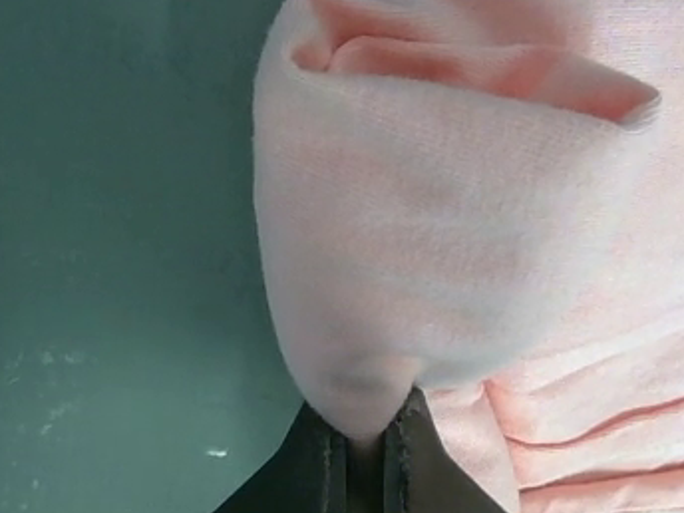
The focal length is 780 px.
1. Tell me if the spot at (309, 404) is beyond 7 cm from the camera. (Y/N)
Y
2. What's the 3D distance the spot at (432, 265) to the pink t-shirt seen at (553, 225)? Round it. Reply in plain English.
Estimated: 2 cm.
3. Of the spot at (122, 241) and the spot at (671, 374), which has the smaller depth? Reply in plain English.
The closer one is the spot at (122, 241).
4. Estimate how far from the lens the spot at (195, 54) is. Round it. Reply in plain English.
12 cm.
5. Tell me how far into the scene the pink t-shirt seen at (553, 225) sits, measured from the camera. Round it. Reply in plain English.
Roughly 12 cm from the viewpoint.
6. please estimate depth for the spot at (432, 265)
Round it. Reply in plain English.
Around 12 cm.
